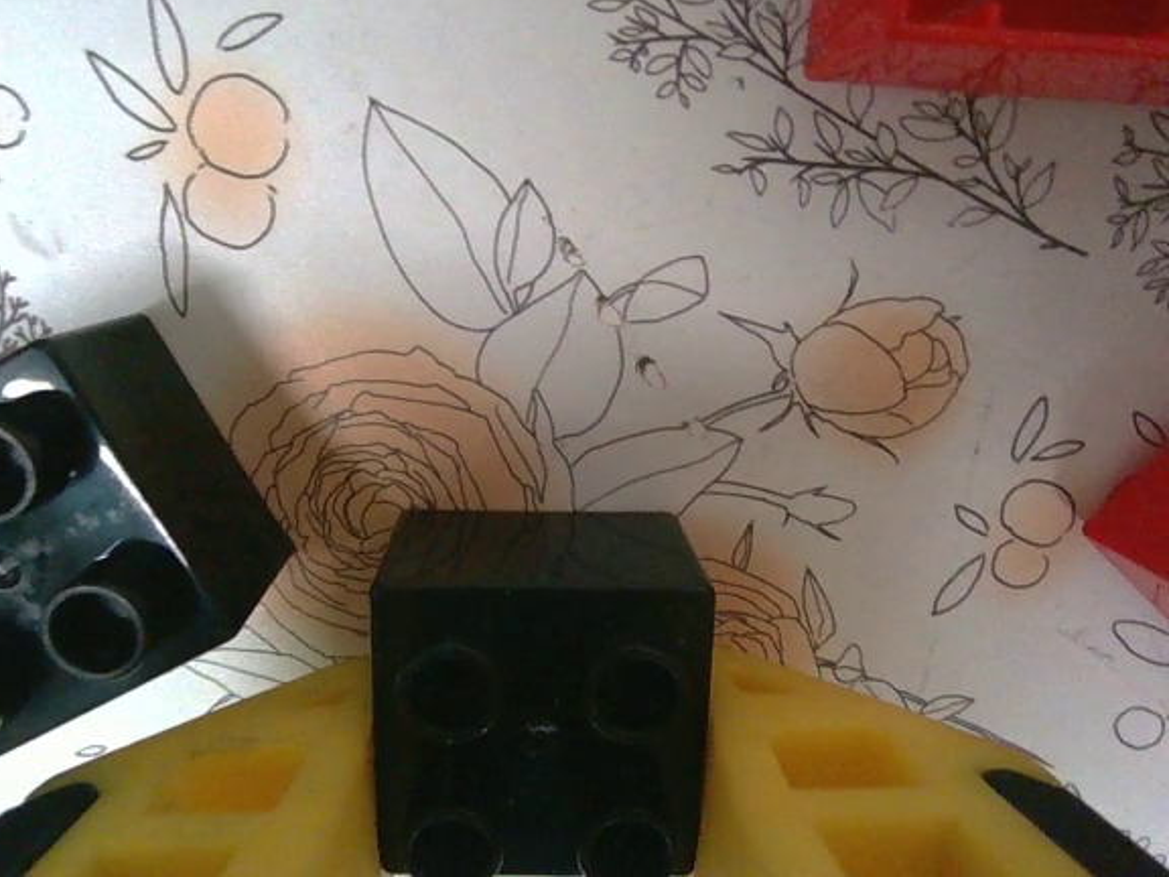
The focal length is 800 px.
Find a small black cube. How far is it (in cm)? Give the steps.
Pixel: (544, 642)
Edges: (374, 694), (707, 694)
Size in pixels = 707 - 374 = 333 px
Physical size: about 3.1 cm
Distance from the camera = focal length * physical size / size in pixels = 800 * 3.1 / 333 = 7.4 cm
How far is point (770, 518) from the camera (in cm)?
9.0
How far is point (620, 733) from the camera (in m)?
0.071
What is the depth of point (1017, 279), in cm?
8.4
